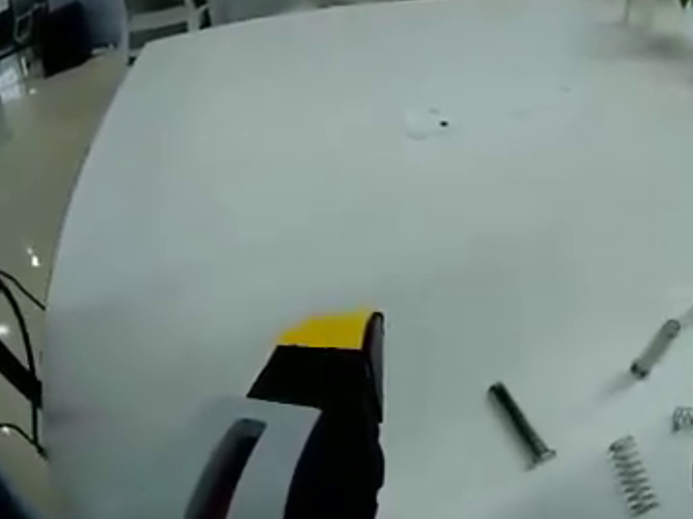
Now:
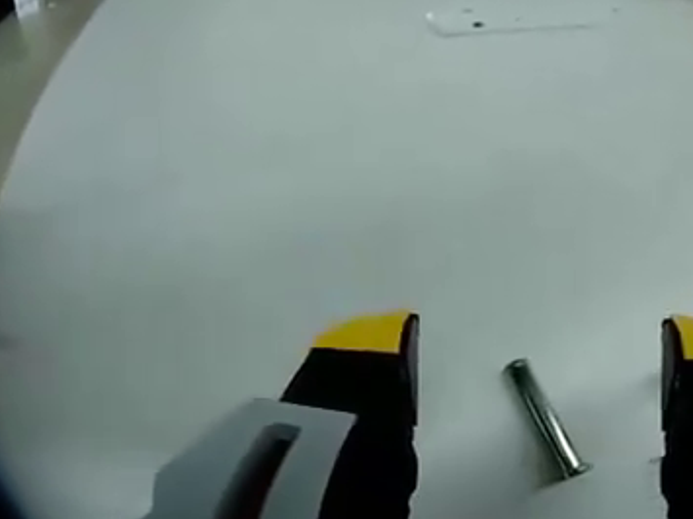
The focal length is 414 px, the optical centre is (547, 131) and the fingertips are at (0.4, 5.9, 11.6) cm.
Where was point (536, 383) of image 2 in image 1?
[514, 402]
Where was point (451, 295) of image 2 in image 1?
[445, 345]
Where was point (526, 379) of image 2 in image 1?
[504, 399]
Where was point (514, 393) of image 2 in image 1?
[497, 410]
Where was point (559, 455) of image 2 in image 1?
[531, 451]
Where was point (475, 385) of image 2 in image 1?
[467, 408]
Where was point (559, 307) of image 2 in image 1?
[529, 346]
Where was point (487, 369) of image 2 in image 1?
[473, 396]
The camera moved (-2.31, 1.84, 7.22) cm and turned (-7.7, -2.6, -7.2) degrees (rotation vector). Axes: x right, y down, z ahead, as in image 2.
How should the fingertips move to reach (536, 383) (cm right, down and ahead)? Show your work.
Same point in image 1: (514, 402)
Lens distortion: too large to triangulate
Estimated depth ≈ 15.4 cm
Right of the camera ≈ -0.5 cm
Down from the camera ≈ 10.8 cm
Offset = (right, down, depth) - fingertips = (-0.5, 10.8, 15.4) - (0.4, 5.9, 11.6) = (-0.9, 4.9, 3.8) cm
Is that point where the fingertips would close? no
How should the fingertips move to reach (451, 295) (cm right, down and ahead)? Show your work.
Same point in image 1: (445, 345)
Lens distortion: too large to triangulate
Estimated depth ≈ 18.7 cm
Right of the camera ≈ -4.7 cm
Down from the camera ≈ 8.0 cm
Offset = (right, down, depth) - fingertips = (-4.7, 8.0, 18.7) - (0.4, 5.9, 11.6) = (-5.1, 2.1, 7.1) cm
Is that point where the fingertips would close? no
